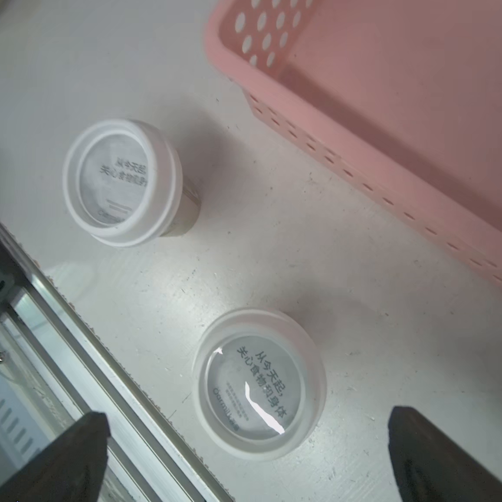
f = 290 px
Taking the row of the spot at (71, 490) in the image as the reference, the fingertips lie above it.
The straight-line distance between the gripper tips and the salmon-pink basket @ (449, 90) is 232 mm.
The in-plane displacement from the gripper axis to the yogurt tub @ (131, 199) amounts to 59 mm left and 40 mm up.
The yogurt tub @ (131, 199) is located 120 mm from the end effector's fingertips.
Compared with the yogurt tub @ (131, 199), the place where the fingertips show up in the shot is lower.
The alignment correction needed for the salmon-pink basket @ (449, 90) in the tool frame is 142 mm right and 92 mm up.
